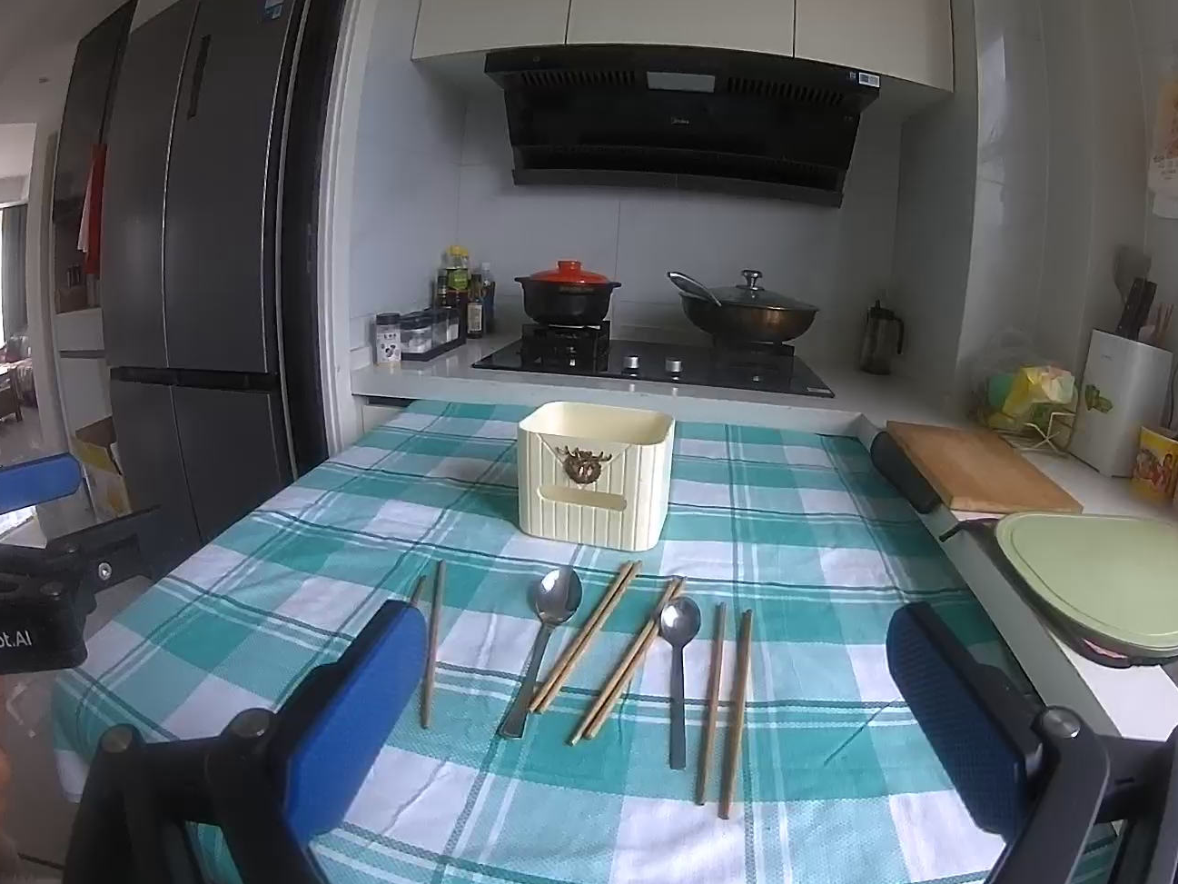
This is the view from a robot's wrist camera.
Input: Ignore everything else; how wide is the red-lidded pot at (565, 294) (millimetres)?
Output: Best guess: 205 millimetres.
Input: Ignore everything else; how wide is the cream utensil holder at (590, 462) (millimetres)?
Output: Best guess: 164 millimetres.
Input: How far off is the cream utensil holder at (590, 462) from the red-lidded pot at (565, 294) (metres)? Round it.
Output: My estimate is 0.74 metres.
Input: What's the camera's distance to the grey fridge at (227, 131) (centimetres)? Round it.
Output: Somewhere near 83 centimetres.
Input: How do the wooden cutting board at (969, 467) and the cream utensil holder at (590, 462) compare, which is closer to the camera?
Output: The cream utensil holder is closer to the camera.
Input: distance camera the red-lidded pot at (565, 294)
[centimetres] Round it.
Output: I'd estimate 122 centimetres.
